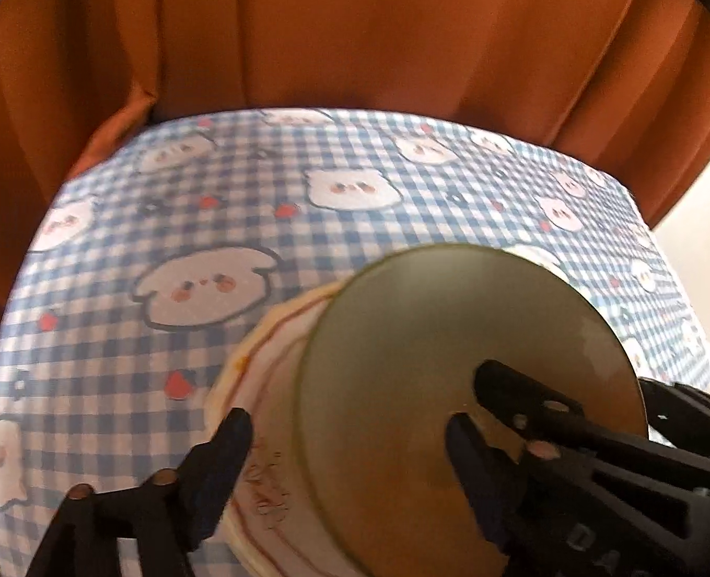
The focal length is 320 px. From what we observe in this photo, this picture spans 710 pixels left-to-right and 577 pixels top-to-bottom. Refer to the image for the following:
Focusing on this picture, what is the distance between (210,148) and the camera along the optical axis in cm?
34.4

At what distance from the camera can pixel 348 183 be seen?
1.108 ft

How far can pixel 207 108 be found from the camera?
38.6cm

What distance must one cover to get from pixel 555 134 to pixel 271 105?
0.564 metres

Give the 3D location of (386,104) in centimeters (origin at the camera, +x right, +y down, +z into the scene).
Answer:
(5.3, -30.4, 46.6)

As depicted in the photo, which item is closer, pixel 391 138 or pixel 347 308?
pixel 347 308

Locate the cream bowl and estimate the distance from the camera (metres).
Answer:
(270, 434), 0.138 metres

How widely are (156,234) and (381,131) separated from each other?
13.21 inches

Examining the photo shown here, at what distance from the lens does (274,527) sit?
10.8 centimetres

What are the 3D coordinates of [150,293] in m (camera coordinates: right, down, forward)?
(-0.162, -0.001, 0.219)

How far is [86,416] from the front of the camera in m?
0.153

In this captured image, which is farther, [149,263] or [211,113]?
[211,113]

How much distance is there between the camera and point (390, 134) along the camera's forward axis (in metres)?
0.433

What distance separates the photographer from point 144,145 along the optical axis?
13.29 inches

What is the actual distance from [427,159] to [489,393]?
0.372m

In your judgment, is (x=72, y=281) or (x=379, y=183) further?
(x=379, y=183)

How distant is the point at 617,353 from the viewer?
95mm

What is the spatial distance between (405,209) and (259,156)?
17.9 centimetres
